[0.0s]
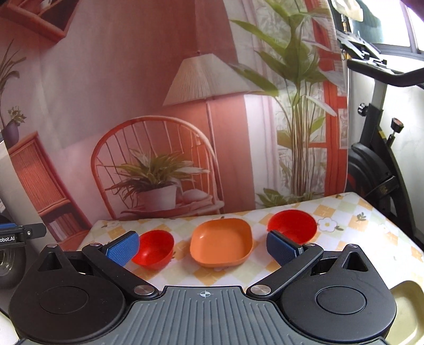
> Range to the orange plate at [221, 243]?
18.8 inches.
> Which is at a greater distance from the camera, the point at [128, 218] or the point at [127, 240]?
The point at [128, 218].
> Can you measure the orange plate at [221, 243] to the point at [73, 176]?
20.9 inches.
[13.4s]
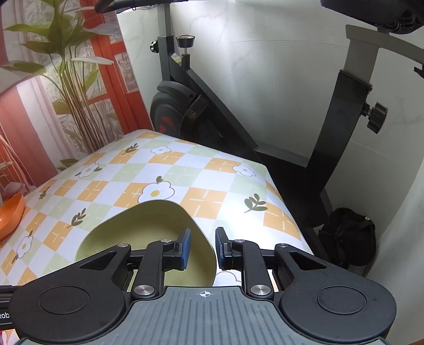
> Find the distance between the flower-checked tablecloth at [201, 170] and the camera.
12.9 inches.
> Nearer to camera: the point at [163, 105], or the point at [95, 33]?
The point at [95, 33].
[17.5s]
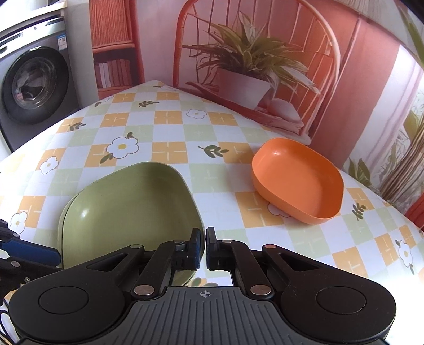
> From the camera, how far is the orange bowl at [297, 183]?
11.2 inches.
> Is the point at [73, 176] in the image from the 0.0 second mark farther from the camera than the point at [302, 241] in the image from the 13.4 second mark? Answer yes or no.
Yes.
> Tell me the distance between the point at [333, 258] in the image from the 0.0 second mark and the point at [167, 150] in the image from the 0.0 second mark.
21.7 inches.
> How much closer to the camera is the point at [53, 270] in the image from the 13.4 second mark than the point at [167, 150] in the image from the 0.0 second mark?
14.7 inches.
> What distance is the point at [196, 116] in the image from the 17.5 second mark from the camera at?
15.3 inches.
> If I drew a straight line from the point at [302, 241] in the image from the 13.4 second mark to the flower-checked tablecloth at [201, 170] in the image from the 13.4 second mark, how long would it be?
7.6 inches.
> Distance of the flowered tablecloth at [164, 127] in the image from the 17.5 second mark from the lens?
13.9 inches.
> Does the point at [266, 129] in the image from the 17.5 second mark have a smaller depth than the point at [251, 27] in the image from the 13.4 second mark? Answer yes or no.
Yes.
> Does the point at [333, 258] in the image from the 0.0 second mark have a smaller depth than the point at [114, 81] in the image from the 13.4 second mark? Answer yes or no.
Yes.
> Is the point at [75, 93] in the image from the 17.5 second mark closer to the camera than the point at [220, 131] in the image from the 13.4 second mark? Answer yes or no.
No.
